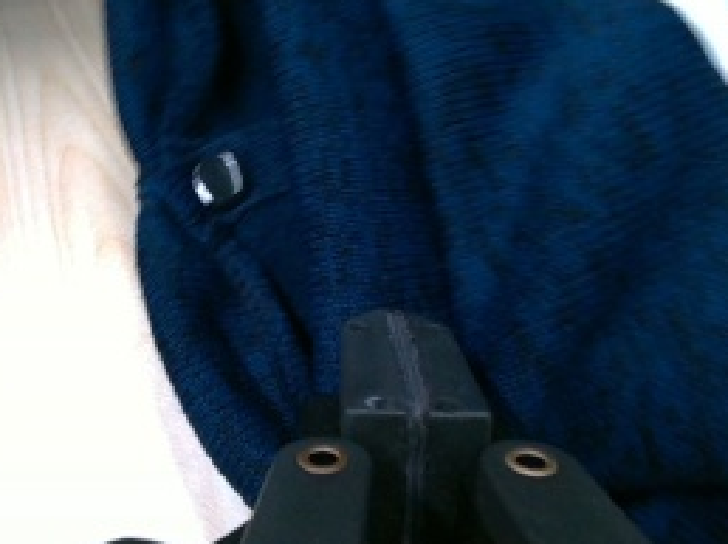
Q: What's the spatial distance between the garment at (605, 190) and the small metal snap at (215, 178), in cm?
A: Just about 9.9 cm.
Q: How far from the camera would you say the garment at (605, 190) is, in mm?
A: It's 140 mm away.
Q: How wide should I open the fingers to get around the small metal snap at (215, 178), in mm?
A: About 15 mm, judging by the image.
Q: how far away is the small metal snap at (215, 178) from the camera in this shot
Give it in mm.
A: About 168 mm from the camera.
